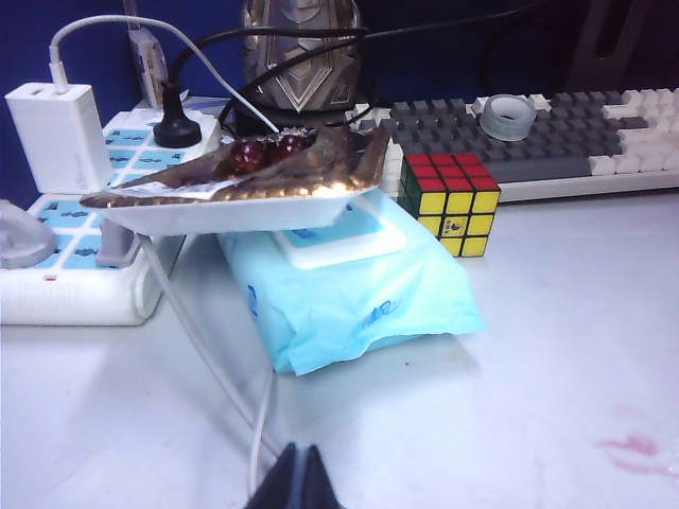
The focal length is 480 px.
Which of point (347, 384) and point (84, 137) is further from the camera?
point (84, 137)

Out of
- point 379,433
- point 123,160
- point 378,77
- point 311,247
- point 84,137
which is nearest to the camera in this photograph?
point 379,433

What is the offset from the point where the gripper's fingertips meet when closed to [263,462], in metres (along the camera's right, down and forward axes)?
(-0.030, 0.058, 0.128)

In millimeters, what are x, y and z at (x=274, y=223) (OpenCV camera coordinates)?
(-34, -15, 222)

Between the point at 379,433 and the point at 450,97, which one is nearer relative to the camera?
the point at 379,433

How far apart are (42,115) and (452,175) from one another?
27.5 centimetres

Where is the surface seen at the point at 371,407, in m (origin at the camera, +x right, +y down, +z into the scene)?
(0.012, 0.078, 0.248)

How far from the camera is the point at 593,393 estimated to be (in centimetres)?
26.0

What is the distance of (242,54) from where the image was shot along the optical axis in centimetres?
49.5

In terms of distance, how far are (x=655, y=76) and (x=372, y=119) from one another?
393 mm

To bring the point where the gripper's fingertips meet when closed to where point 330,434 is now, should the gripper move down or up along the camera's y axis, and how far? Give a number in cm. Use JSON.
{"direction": "down", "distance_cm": 4.9}

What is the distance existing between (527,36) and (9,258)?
1.867 ft

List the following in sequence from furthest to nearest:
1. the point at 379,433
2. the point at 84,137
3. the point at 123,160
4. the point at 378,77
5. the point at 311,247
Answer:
the point at 378,77 → the point at 123,160 → the point at 84,137 → the point at 311,247 → the point at 379,433

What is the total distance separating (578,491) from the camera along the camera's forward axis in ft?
0.712

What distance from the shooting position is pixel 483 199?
1.057 feet

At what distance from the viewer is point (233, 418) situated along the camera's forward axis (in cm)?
24.1

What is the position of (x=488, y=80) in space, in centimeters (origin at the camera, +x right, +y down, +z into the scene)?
(17.5, -22.0, 60.4)

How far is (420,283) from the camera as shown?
0.876ft

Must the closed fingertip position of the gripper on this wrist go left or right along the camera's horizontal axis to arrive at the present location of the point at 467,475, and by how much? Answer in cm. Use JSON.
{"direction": "right", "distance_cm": 6.4}

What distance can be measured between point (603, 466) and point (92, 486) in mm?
232

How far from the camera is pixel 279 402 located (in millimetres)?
249

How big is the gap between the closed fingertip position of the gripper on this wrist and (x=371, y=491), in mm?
137

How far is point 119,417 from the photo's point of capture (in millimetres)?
240

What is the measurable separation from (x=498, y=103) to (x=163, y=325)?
34.6cm

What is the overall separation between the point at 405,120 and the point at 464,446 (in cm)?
31.4

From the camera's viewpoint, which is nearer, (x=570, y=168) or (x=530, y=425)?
(x=530, y=425)

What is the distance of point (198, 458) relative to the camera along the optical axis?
0.224 m
